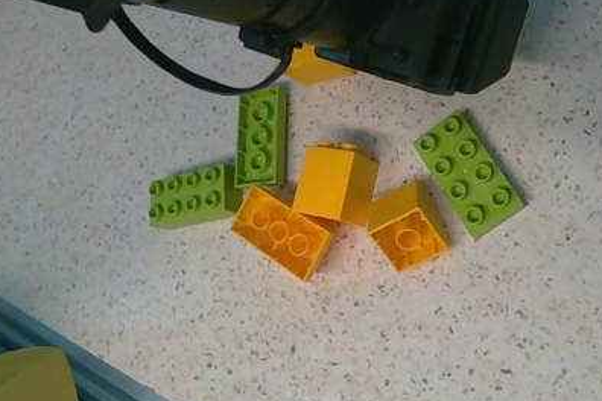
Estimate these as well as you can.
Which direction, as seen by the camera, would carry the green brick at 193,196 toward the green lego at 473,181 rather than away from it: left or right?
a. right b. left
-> a.
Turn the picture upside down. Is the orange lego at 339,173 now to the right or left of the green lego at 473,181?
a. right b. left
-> a.
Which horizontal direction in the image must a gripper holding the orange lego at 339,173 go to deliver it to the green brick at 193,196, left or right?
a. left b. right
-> a.
